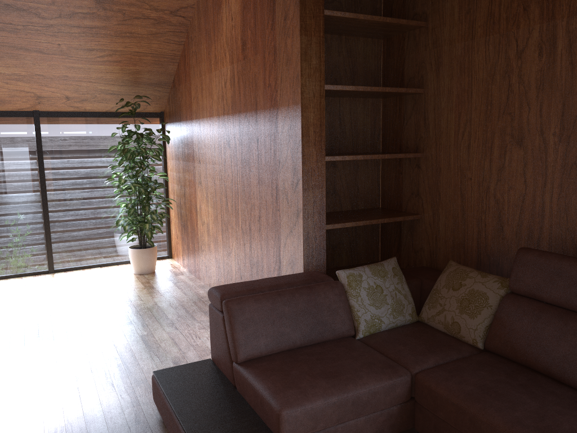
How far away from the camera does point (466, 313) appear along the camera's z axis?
91.4 inches

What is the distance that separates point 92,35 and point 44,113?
3.70 ft

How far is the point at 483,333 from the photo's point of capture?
88.7 inches

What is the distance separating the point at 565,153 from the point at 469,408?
1.21m

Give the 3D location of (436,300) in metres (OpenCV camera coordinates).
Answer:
(0.70, 0.41, 2.49)

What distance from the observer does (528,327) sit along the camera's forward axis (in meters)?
2.09

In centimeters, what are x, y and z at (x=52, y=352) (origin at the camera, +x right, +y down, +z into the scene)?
(-149, 81, 305)

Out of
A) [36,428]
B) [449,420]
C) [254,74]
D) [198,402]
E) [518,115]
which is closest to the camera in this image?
[449,420]

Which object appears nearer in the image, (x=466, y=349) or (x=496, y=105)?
(x=466, y=349)

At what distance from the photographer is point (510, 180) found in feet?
8.21

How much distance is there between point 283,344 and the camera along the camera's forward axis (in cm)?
224

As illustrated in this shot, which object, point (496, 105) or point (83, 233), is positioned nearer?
point (496, 105)

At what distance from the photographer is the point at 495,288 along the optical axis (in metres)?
2.30

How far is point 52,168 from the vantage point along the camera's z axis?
15.8 ft

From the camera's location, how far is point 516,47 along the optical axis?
7.88 feet

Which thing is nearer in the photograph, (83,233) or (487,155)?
(487,155)

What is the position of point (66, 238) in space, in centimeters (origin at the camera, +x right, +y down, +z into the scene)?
(-228, 19, 494)

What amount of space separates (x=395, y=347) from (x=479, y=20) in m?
1.71

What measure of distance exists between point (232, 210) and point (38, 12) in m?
2.02

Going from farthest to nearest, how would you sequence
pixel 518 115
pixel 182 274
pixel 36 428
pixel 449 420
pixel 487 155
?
1. pixel 182 274
2. pixel 487 155
3. pixel 518 115
4. pixel 36 428
5. pixel 449 420

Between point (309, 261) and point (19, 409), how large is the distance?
5.23ft

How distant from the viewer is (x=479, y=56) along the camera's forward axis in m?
2.60

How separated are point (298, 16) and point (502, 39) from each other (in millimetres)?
1023
